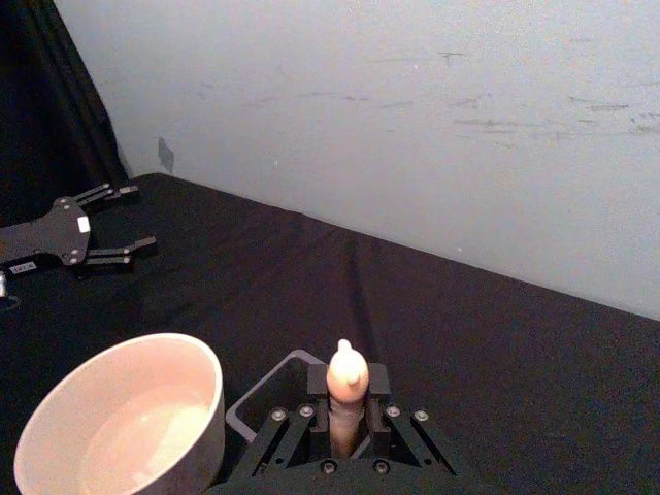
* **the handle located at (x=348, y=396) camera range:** 143 mm
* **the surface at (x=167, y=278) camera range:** 518 mm
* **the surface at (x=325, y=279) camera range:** 466 mm
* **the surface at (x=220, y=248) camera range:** 562 mm
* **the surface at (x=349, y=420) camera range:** 151 mm
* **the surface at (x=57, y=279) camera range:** 551 mm
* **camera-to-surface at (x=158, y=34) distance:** 623 mm
